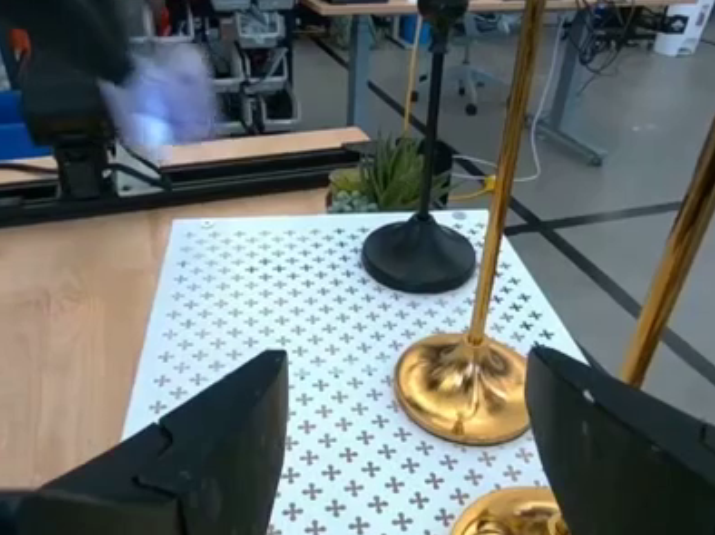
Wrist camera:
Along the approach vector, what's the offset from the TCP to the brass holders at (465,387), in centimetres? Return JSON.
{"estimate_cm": 12}
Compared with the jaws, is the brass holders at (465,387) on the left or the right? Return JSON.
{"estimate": "right"}
